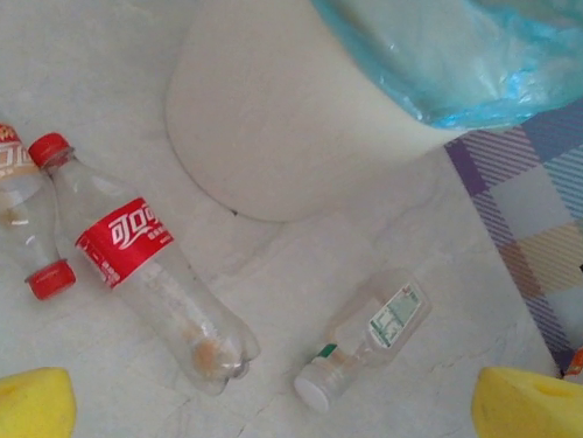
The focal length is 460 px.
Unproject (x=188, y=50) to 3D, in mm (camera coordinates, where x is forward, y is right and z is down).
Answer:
(373, -85, -139)

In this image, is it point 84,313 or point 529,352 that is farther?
point 529,352

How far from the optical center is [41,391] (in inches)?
3.11

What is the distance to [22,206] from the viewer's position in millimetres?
321

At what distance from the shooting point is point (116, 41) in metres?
0.460

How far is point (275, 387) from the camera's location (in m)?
0.418

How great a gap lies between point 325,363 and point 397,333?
0.253ft

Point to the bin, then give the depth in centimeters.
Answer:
(288, 112), 31.0 centimeters

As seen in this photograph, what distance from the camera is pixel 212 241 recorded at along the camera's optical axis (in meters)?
0.437

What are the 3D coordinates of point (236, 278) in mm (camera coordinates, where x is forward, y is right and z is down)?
(436, -53, 57)

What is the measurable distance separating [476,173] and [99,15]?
0.574 metres

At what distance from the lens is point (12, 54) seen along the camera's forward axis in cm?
40.1

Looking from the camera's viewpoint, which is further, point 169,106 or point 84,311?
point 169,106

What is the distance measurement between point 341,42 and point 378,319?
269 mm

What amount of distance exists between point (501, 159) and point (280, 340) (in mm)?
461

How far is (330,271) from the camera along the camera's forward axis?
1.626 ft

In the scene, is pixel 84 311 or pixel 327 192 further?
pixel 327 192

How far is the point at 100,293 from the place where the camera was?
36.9 centimetres

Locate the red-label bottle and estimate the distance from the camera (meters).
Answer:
[132, 243], 0.337 meters
